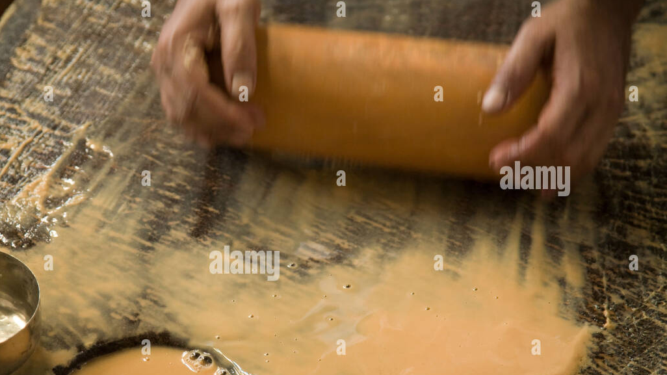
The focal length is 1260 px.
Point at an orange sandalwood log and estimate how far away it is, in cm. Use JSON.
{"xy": [383, 98], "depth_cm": 90.0}
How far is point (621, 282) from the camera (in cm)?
88.3
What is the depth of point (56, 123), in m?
0.97
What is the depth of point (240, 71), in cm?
89.2
